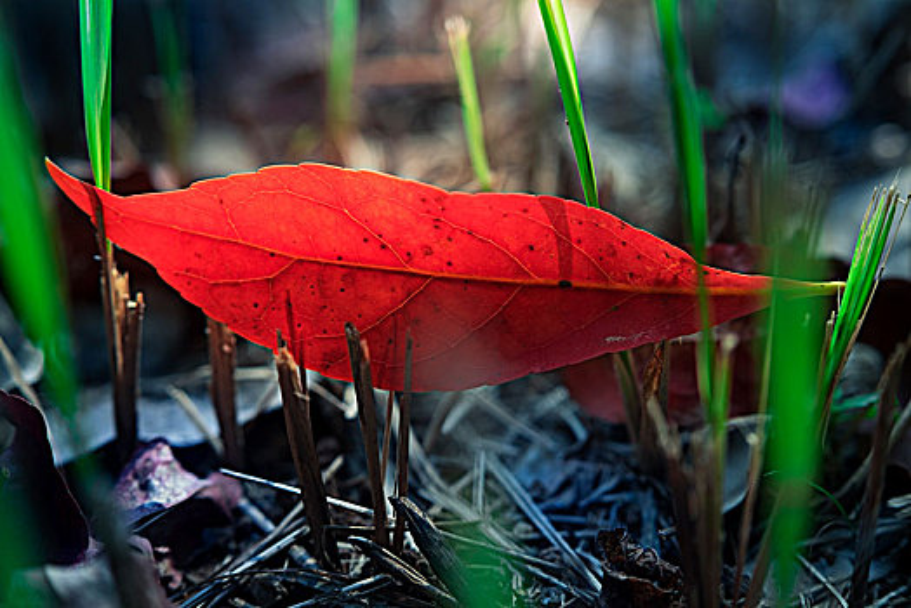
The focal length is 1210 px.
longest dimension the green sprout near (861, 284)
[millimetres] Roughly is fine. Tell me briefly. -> close to 24 millimetres
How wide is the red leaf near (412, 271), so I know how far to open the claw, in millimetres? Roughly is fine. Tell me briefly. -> Somewhere near 20 millimetres.
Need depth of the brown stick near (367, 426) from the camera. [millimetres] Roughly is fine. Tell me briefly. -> It's about 116 millimetres away.
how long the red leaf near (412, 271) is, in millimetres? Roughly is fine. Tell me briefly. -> Around 75 millimetres long.
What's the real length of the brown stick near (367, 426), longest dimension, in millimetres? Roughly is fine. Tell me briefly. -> Around 21 millimetres long.
